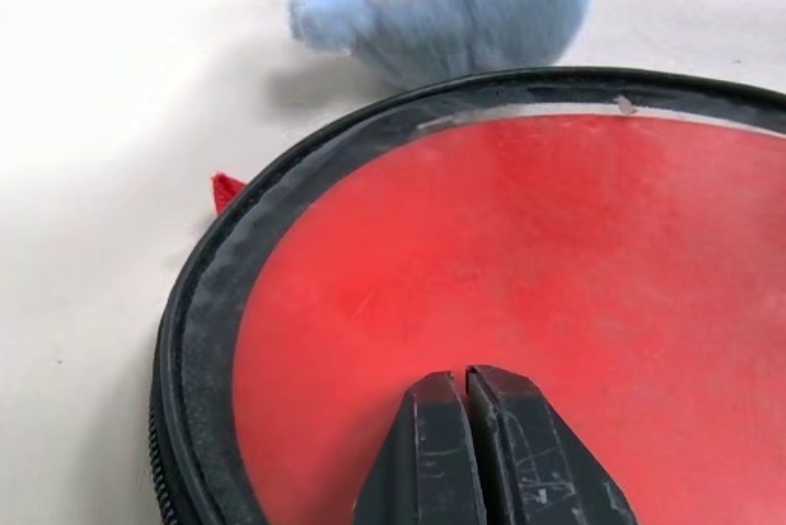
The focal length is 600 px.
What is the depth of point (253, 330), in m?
0.12
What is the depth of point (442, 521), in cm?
6.2
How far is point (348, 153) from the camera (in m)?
0.15
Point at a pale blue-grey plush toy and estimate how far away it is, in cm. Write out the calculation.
Pixel: (440, 26)
Edges: (290, 22), (582, 22)
Apparent size = 582 - 290 = 292 px
Real size ≈ 9.4 cm
Distance from the camera = focal length · real size / apparent size = 600 · 9.4 / 292 = 19.3 cm
